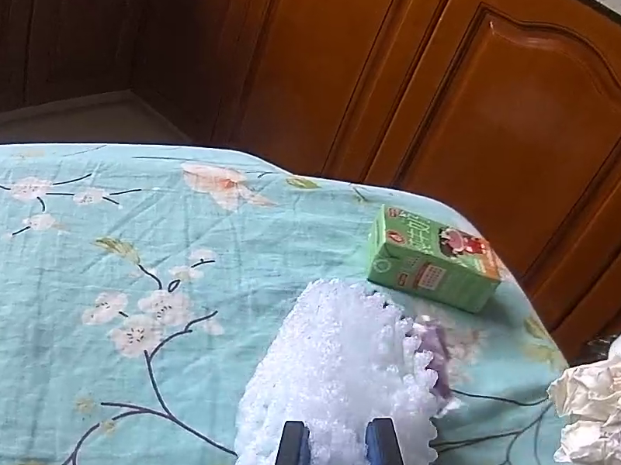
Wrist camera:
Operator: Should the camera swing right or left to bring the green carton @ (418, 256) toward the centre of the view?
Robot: right
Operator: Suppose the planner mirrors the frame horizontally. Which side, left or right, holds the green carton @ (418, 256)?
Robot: left
